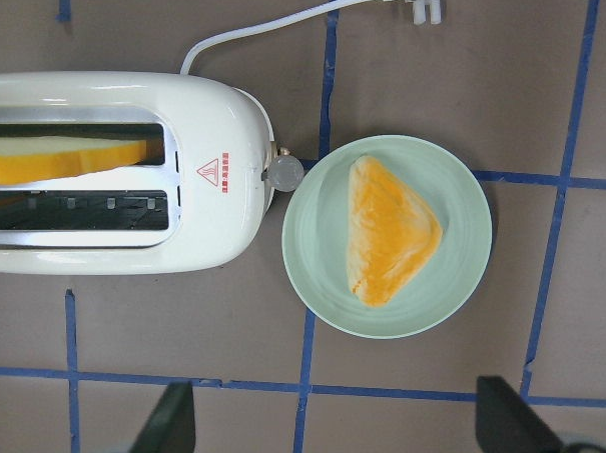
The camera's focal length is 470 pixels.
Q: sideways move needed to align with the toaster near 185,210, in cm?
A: left: 8.4 centimetres
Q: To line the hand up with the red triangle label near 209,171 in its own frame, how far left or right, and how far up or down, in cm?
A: left: 6.8 centimetres / up: 7.6 centimetres
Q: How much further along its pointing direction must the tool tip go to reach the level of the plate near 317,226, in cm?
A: 29.5 centimetres
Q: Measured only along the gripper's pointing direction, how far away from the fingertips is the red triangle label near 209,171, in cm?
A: 13.6 centimetres
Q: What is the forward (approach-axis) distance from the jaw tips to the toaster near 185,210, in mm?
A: 139 millimetres
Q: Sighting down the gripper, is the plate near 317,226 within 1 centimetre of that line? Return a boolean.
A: false
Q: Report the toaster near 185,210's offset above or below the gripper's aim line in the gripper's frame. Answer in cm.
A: up: 5.1 centimetres
